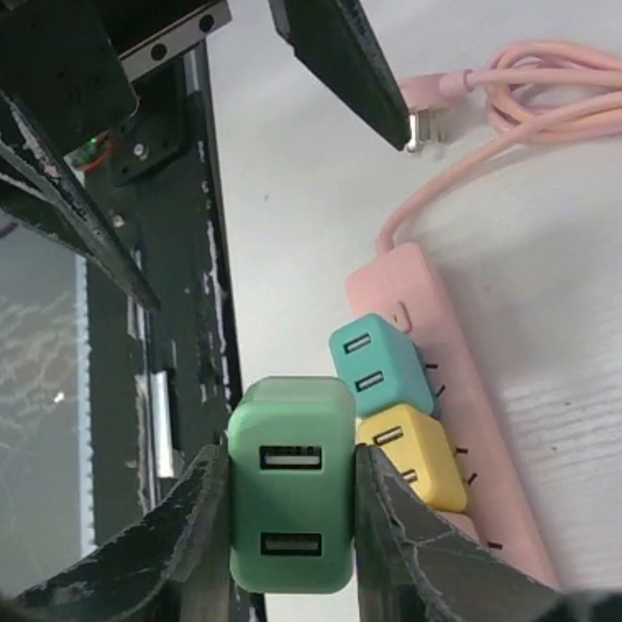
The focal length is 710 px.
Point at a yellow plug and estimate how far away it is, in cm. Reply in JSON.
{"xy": [404, 432], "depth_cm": 26.9}
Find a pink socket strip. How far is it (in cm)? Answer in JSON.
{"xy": [394, 286], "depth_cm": 34.4}
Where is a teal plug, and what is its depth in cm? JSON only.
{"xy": [292, 417], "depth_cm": 14.0}
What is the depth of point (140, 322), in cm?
47.3
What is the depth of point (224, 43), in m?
0.510
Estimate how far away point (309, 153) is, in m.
0.435
